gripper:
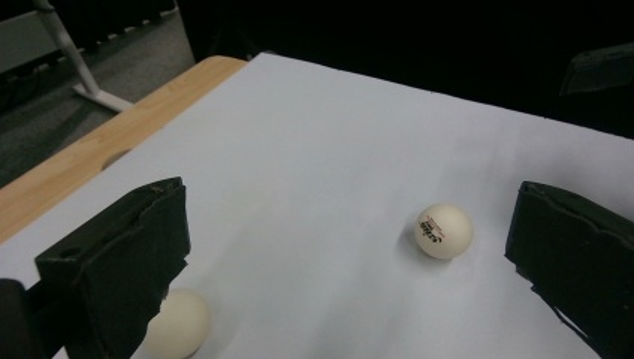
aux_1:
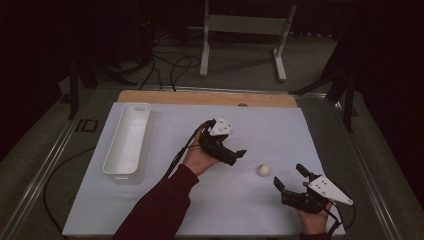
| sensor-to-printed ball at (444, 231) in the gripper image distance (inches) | 9 |
